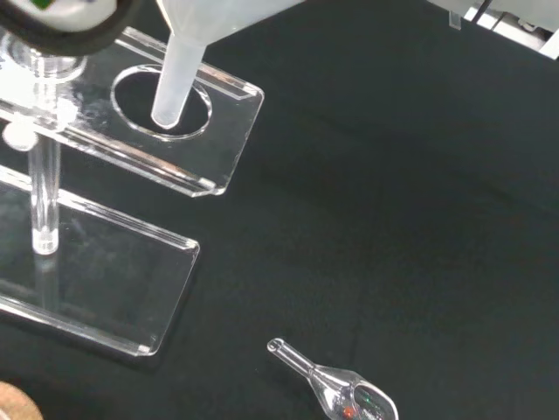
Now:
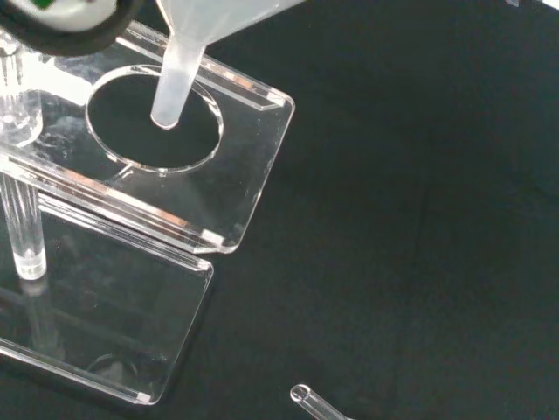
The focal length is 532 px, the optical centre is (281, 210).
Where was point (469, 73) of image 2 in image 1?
[416, 87]
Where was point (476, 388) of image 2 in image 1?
[424, 343]
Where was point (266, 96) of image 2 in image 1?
[243, 88]
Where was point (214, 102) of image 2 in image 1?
[206, 95]
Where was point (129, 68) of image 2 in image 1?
[136, 67]
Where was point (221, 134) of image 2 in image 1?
[210, 115]
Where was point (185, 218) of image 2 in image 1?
[186, 169]
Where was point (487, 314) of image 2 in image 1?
[433, 284]
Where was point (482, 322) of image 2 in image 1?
[428, 291]
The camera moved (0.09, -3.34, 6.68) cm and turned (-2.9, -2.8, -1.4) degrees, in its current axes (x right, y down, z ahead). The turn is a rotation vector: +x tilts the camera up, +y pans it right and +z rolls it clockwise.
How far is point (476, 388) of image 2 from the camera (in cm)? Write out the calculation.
Match in image 1: (424, 343)
Lens distortion: small
Without the rotation = (424, 343) rotated by (2.9, 2.8, 1.4) degrees = (447, 320)
Disparity in y = 320 - 388 = -68 px
Pixels from centre = 320 - 210 = 110 px
Depth = (focal length * move down - pixels from centre * move ahead) / disparity = (532 * (-3.34) - 110 * 6.68) / (-68) = (-1776.88 - 734.8) / (-68) = -2511.68 / (-68) = 36.9 cm
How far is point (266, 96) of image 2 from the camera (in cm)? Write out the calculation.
Match in image 1: (243, 88)
Lens distortion: small
Without the rotation = (243, 88) rotated by (2.9, 2.8, 1.4) degrees = (272, 59)
Disparity in y = 59 - 96 = -37 px
Pixels from centre = 59 - 210 = -151 px
Depth = (focal length * move down - pixels from centre * move ahead) / disparity = (532 * (-3.34) - (-151) * 6.68) / (-37) = (-1776.88 - (-1008.68)) / (-37) = -768.2 / (-37) = 20.8 cm
